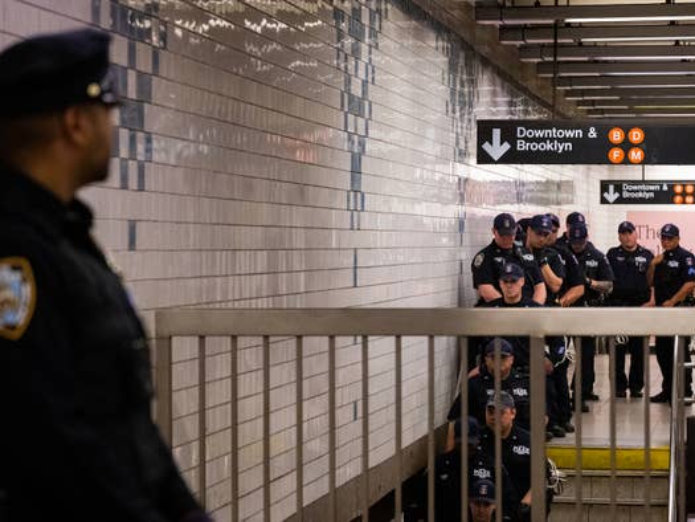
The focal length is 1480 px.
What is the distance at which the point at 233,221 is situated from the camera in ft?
23.1

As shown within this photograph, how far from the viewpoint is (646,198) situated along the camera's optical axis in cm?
2030

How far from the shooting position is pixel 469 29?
13.2m

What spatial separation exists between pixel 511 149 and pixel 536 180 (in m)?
6.23

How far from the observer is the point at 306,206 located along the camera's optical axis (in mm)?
8223

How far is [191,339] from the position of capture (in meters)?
6.40

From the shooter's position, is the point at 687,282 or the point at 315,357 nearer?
the point at 315,357

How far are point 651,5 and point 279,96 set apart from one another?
5.71 m

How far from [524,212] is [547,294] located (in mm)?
3898

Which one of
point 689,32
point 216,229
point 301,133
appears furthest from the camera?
point 689,32

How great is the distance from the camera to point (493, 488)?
7.05m

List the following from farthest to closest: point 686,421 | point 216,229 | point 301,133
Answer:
point 301,133 > point 216,229 > point 686,421

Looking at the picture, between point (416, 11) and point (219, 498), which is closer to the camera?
point (219, 498)

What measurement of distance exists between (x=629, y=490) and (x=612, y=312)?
7.13 meters

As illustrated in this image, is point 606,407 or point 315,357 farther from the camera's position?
point 606,407

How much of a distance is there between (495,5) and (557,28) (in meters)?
1.41

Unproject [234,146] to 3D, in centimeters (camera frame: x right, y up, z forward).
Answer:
(-53, 54, 703)

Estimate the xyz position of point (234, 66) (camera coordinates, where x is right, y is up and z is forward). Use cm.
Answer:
(-53, 92, 699)

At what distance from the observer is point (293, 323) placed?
14.9ft

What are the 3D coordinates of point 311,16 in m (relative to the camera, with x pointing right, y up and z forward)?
(-0.20, 1.36, 8.26)

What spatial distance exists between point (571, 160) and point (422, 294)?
2216 millimetres

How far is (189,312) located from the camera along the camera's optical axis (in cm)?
468

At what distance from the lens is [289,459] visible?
786 cm
